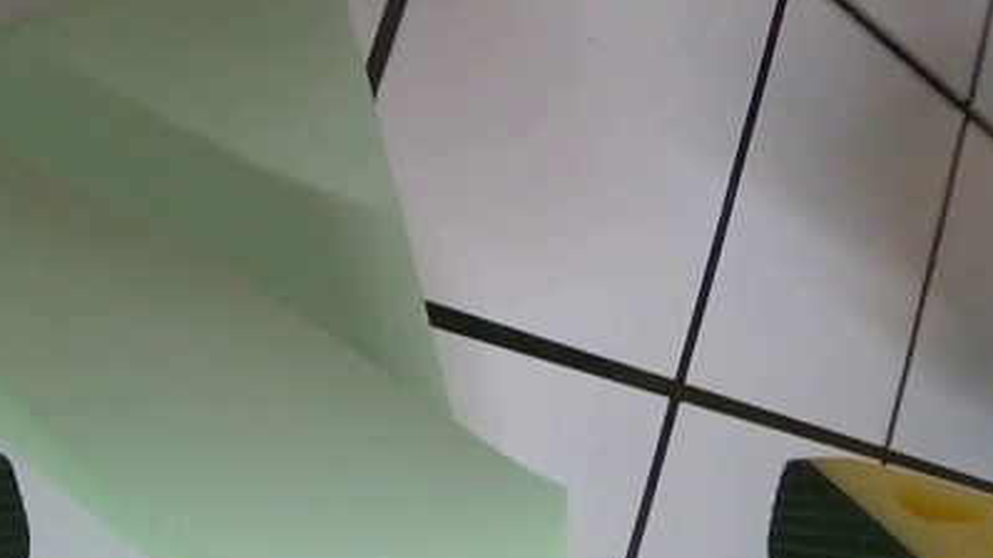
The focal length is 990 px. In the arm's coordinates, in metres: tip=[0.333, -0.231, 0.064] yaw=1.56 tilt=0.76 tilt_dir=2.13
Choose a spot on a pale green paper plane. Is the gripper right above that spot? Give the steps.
Pale green paper plane: pixel (165, 287)
Spot straight below the gripper: (150, 365)
Gap right in the picture ≈ 0.003 m
Gap up in the picture ≈ 0.010 m
Picture right, in the arm's axes = (cos(yaw), sin(yaw)) = (cos(1.56), sin(1.56)) = (0.011, 1.000)
Picture up, in the arm's axes = (-sin(yaw), cos(yaw)) = (-1.000, 0.011)
Move = gap right × picture right + gap up × picture up = 0.003 × (0.011, 1.000) + 0.010 × (-1.000, 0.011) = (-0.010, 0.003) m
Target = tip + move = (0.333, -0.231) + (-0.010, 0.003) = (0.323, -0.228) m
Distance to move = √((-0.010)² + 0.003²) = 0.010 m
Lined up (within 0.02 m)? 0.010 < 0.02, so yes
